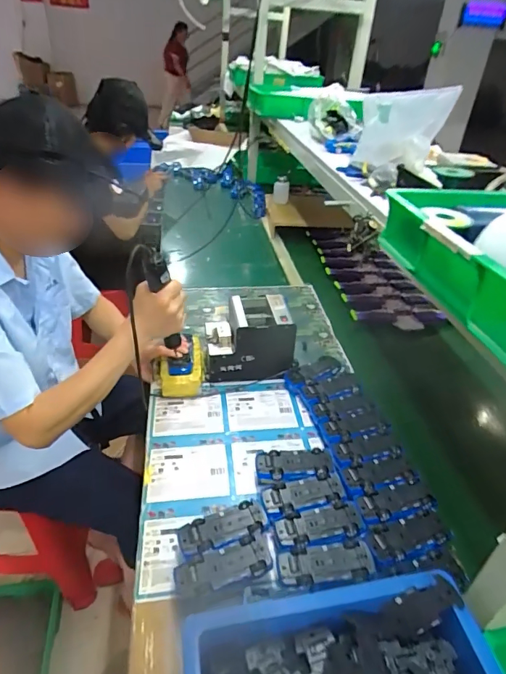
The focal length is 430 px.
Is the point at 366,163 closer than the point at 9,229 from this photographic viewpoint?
No

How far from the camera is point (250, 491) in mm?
715

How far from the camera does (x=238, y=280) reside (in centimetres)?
146.6

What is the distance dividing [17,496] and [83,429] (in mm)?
226

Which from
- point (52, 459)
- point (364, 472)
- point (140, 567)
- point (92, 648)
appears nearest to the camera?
point (140, 567)

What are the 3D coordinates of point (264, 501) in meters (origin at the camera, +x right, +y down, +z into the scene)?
(0.017, 0.250, 0.657)

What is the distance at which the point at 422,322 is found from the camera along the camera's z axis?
3.867 ft

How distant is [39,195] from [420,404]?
1216 mm

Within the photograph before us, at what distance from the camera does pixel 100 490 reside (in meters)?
0.888

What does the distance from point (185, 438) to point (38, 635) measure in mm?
823

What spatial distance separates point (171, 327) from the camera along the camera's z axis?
75.0cm

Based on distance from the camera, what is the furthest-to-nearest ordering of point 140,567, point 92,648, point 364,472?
point 92,648 → point 364,472 → point 140,567

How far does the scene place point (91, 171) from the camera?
28.66 inches

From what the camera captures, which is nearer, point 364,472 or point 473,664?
point 473,664

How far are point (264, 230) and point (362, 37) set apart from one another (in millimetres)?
1134

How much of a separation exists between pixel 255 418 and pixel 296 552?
0.982 ft

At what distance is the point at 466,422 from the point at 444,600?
1.010 metres

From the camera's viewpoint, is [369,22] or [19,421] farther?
[369,22]

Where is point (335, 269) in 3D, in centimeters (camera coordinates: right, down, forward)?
(25.7, -21.0, 135.7)

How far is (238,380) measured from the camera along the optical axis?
92.4 cm

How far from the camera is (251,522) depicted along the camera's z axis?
0.625 metres

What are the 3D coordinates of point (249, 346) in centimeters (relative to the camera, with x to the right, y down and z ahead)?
(-0.8, 1.9, 88.6)

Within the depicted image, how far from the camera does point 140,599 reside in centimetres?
57.4
